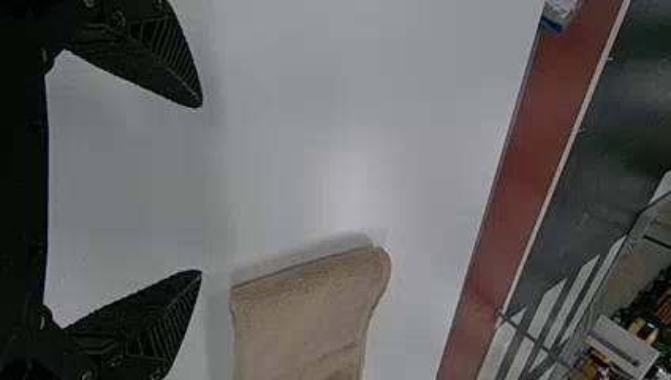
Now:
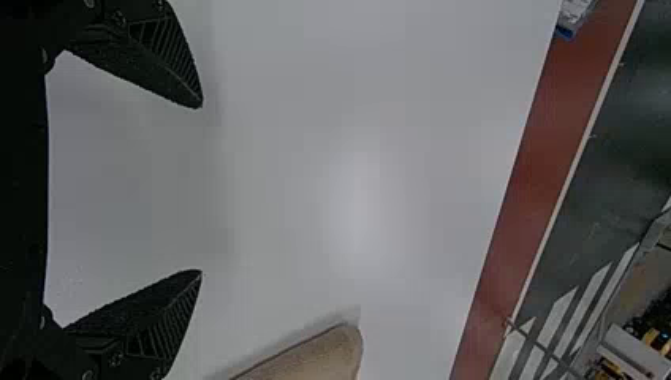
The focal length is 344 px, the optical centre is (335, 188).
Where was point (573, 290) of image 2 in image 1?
[563, 281]
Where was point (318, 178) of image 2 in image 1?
[305, 167]
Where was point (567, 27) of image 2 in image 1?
[557, 22]
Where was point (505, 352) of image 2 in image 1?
[496, 343]
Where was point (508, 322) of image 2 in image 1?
[499, 313]
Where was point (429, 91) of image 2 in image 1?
[414, 81]
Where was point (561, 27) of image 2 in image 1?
[550, 22]
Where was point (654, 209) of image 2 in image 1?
[641, 202]
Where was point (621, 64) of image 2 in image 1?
[609, 58]
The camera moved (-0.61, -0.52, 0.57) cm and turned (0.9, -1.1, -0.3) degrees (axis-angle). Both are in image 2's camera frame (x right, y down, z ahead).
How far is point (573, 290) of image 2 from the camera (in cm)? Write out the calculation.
In image 1: (563, 281)
Lens distortion: small
Corrected for the turn = (563, 281) rotated by (-0.9, 1.1, 0.3) degrees = (573, 289)
Parallax in y = 289 - 290 = -1 px, too small to triangulate
Depth: about 398.9 cm
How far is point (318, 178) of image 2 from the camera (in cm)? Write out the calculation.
In image 1: (305, 167)
Lens distortion: small
Corrected for the turn = (305, 167) rotated by (-0.9, 1.1, 0.3) degrees = (312, 172)
Parallax in x = 312 - 318 = -6 px, too small to triangulate
Depth: about 29.4 cm
